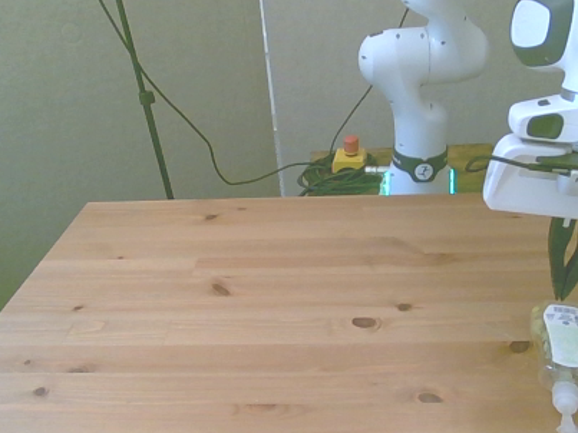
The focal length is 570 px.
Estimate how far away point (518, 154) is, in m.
0.546
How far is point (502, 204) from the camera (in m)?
0.574
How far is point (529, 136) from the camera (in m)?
0.529
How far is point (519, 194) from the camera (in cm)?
56.6
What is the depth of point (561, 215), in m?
0.576
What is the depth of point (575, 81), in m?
0.515
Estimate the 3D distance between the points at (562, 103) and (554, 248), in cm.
15.3
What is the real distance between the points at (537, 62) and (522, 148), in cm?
9.5
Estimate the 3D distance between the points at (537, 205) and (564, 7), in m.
0.184
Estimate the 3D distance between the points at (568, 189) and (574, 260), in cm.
8.1
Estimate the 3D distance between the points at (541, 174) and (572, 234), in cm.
7.6
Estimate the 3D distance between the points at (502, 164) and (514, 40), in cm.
13.6
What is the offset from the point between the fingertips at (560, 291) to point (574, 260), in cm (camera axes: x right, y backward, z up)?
0.4, 2.9, 3.6
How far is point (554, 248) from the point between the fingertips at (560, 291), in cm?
5.6
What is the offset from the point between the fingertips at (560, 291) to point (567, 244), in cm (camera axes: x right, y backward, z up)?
-0.6, 3.5, 5.2
